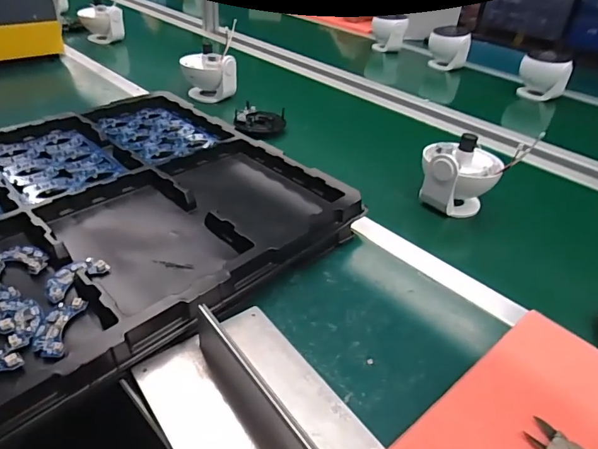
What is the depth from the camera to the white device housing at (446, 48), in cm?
136.1
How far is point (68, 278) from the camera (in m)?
0.467
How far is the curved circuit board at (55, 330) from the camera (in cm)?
42.0
